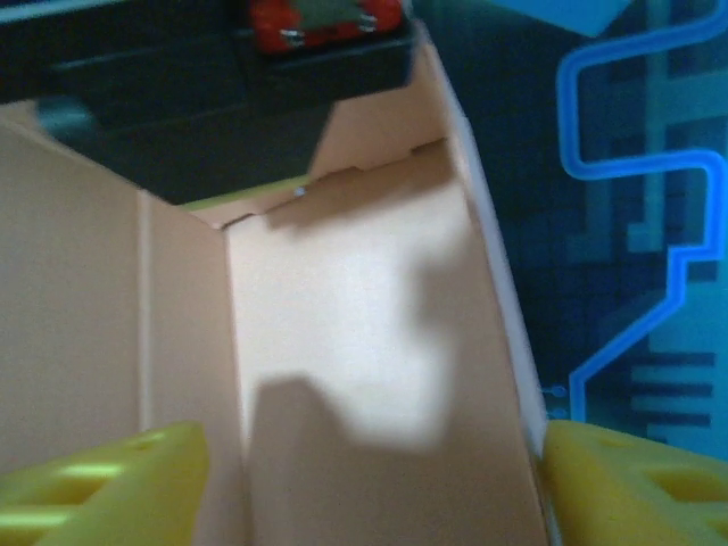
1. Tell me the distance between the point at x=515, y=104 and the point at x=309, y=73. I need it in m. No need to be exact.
0.48 m
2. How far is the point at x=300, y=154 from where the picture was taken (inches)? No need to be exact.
4 in
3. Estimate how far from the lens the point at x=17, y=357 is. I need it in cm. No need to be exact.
10 cm
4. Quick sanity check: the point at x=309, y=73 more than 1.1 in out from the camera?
yes
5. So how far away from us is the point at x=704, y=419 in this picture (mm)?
539 mm
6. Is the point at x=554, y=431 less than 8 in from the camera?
yes
